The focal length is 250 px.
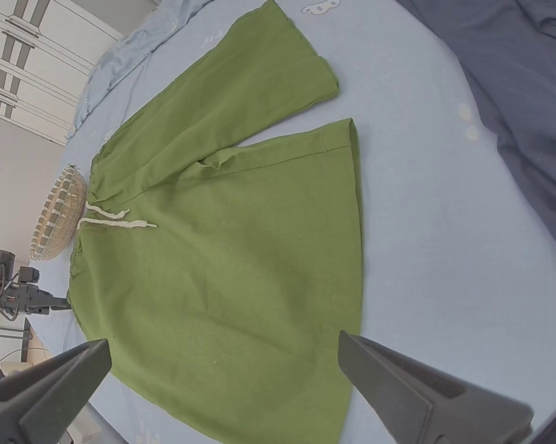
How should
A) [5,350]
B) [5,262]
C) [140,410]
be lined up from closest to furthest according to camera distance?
[140,410] < [5,262] < [5,350]

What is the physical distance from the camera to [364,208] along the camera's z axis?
0.582ft

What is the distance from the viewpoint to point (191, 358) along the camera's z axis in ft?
0.594

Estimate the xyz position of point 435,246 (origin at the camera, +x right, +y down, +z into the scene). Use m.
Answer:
(0.101, 0.015, 0.149)

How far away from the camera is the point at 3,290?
0.258 meters

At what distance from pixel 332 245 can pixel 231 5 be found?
53.0cm

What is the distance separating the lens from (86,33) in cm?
86.4

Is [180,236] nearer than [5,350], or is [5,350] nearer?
[180,236]

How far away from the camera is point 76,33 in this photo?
2.753 feet

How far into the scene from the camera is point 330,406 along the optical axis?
0.456 ft

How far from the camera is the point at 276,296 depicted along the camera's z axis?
0.179m

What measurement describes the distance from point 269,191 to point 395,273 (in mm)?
116

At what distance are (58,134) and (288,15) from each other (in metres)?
2.472

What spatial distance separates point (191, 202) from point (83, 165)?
647mm

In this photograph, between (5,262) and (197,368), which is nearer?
(197,368)

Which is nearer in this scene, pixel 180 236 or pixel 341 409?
pixel 341 409

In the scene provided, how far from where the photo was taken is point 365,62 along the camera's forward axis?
21.2 centimetres

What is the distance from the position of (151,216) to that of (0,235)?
3.382 metres

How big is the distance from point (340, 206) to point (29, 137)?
2.891 metres

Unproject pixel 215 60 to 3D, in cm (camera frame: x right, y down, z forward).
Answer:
(-7.7, -22.9, 30.1)

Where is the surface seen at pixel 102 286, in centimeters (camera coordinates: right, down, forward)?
(-21.8, 8.4, 25.3)

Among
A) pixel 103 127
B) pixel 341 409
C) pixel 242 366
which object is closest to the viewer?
pixel 341 409

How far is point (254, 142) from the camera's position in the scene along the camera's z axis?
24.5cm
